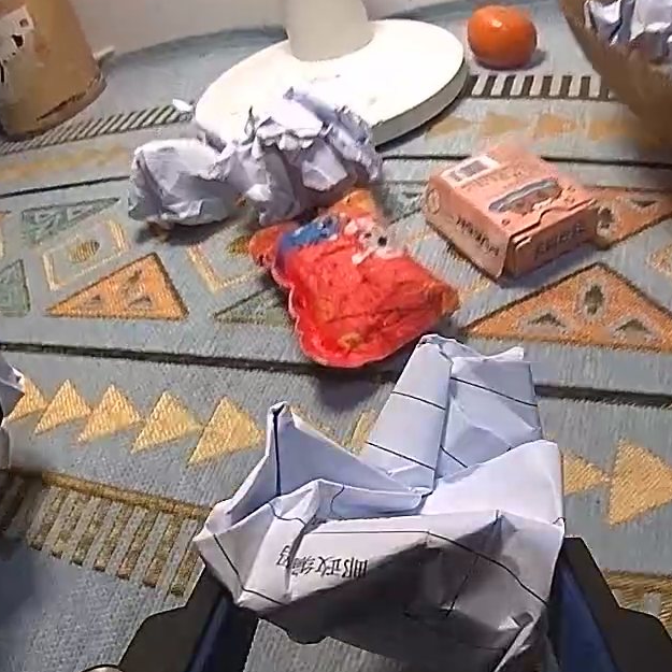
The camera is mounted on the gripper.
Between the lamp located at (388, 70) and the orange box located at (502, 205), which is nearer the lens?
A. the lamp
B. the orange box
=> B
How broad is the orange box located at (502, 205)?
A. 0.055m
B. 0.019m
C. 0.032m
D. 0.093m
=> A
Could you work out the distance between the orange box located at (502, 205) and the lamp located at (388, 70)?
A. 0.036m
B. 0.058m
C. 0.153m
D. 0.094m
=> C
